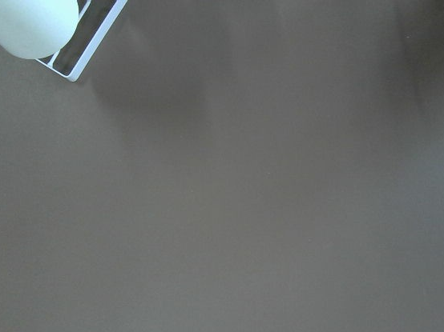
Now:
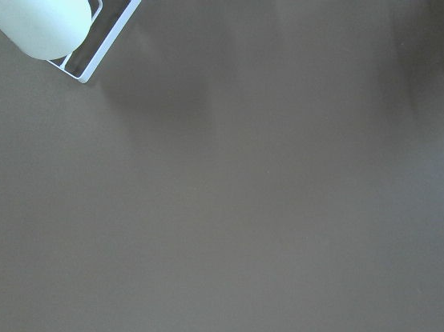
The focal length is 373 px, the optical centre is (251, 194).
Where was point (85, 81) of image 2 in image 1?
[74, 79]
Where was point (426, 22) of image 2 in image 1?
[432, 13]
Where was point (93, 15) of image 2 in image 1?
[80, 11]
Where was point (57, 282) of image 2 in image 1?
[50, 290]
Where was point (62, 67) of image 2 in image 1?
[49, 65]
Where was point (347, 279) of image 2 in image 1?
[351, 283]
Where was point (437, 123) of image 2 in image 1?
out of view
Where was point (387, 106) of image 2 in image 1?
[392, 103]
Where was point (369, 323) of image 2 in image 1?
[375, 328]
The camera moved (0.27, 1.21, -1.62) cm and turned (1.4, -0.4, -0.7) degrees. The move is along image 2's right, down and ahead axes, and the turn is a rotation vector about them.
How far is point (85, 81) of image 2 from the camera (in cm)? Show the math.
In image 1: (74, 79)
Lens distortion: small
Corrected for the turn = (74, 79) rotated by (-1.4, 0.4, 0.7) degrees = (80, 87)
Shift in y = 87 − 81 = 6 px, too small to triangulate
Depth by eye ≈ 40.5 cm
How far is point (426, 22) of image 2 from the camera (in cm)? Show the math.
In image 1: (432, 13)
Lens distortion: small
Corrected for the turn = (432, 13) rotated by (-1.4, 0.4, 0.7) degrees = (435, 26)
Shift in x = 435 − 426 = 9 px, too small to triangulate
Depth by eye ≈ 40.6 cm
